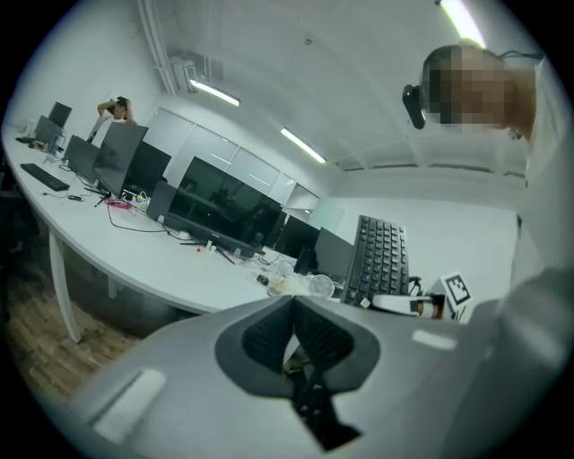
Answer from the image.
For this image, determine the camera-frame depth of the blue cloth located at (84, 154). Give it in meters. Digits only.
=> no blue cloth visible
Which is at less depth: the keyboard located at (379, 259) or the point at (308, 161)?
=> keyboard located at (379, 259)
